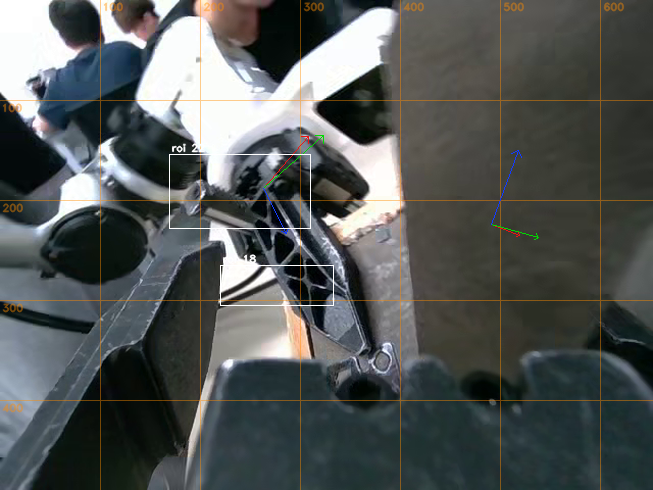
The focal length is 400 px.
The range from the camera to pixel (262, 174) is 15.2 centimetres.
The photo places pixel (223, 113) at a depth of 20.8 centimetres.
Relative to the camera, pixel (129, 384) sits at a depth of 6.2 centimetres.
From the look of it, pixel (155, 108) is 23.9 centimetres from the camera.
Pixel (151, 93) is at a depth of 23.8 centimetres.
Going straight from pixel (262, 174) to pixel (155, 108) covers 12.8 centimetres.
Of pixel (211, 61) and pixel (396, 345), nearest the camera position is pixel (396, 345).
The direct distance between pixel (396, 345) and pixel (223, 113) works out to 15.2 centimetres.
